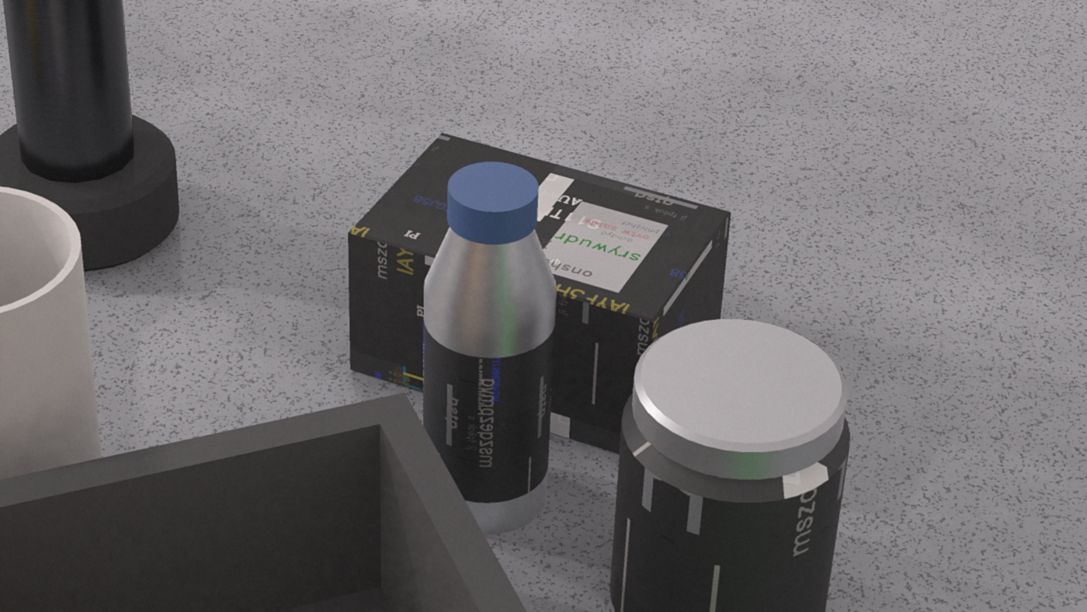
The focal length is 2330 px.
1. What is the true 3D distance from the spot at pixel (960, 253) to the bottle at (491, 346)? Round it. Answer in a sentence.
Measured point to point, the spot at pixel (960, 253) and the bottle at (491, 346) are 0.28 m apart.
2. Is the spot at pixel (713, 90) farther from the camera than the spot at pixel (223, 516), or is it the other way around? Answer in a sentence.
Looking at the spot at pixel (713, 90) and the spot at pixel (223, 516), the one further back is the spot at pixel (713, 90).
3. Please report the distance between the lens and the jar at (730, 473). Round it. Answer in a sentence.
The distance between the lens and the jar at (730, 473) is 0.73 m.
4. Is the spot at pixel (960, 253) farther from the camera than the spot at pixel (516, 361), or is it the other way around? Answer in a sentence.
Of the spot at pixel (960, 253) and the spot at pixel (516, 361), the one with the larger depth is the spot at pixel (960, 253).
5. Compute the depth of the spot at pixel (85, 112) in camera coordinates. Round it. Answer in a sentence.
The z-distance from the camera to the spot at pixel (85, 112) is 0.92 m.
